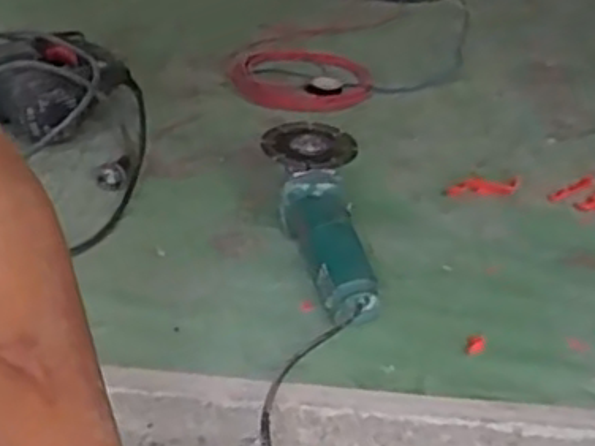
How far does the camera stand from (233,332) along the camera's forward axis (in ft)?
2.822

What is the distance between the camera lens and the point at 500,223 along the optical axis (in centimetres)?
105.5

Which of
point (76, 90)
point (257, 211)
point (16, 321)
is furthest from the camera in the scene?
point (76, 90)

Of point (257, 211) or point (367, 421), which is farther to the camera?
point (257, 211)

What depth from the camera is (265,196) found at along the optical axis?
3.513 feet

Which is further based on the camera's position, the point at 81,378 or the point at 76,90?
the point at 76,90

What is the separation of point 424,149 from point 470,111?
0.135 m

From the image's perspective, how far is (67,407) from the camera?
0.512m

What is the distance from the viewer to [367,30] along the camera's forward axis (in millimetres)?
1612

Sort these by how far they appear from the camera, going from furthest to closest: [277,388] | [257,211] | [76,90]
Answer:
1. [76,90]
2. [257,211]
3. [277,388]

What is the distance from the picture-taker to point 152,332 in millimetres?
862

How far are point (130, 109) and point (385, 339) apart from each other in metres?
0.528

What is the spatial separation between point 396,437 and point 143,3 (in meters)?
1.328

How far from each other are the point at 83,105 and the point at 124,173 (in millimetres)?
152

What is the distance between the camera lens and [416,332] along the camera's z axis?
88.6 centimetres

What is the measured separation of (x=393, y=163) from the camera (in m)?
1.219

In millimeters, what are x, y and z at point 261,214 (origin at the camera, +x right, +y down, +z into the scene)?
(-43, -10, 1042)

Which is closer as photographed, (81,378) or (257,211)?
(81,378)

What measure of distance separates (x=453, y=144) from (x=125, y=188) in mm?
463

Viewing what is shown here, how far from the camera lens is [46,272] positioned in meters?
0.490

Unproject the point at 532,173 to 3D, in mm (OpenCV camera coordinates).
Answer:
(296, -62, 1160)

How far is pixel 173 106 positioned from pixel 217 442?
680 millimetres

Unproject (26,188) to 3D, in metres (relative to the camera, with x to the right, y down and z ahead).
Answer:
(-0.150, -0.019, 0.486)
